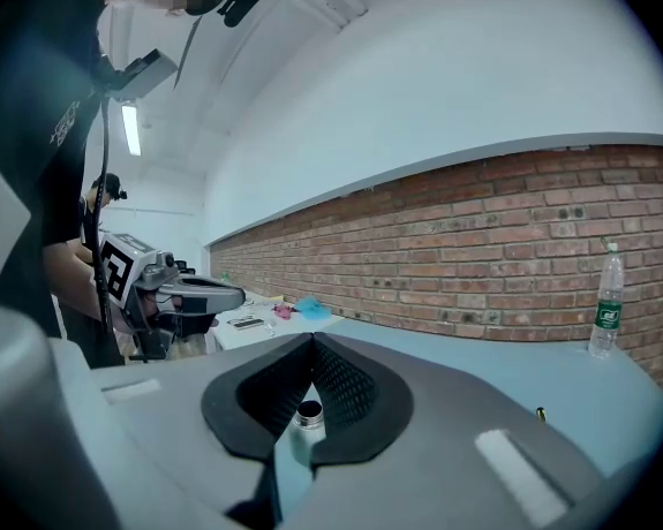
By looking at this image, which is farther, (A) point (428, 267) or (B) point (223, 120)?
(B) point (223, 120)

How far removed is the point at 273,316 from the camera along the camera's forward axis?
0.892 meters

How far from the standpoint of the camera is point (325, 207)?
96.9 centimetres

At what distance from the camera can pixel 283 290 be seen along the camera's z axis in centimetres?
127.4

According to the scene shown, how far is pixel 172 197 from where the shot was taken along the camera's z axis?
100.46 inches

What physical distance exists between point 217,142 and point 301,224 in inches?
103.19

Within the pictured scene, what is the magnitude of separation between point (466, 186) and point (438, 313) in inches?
19.04

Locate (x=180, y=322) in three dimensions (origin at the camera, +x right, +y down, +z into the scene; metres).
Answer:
(-0.188, 0.075, 0.170)

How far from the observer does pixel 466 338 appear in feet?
1.783

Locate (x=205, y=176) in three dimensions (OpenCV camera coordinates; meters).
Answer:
(-2.753, -1.949, 3.037)

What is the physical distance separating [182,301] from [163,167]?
171.84 inches

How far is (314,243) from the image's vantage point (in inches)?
41.12

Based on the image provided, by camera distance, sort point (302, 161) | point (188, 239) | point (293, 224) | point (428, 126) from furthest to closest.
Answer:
1. point (188, 239)
2. point (293, 224)
3. point (302, 161)
4. point (428, 126)

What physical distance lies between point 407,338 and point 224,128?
320.2 cm

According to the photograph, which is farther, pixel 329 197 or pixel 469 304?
pixel 329 197

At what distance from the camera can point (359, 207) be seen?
2.716 ft

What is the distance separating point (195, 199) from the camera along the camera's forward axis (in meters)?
2.914

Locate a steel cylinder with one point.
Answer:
(309, 414)
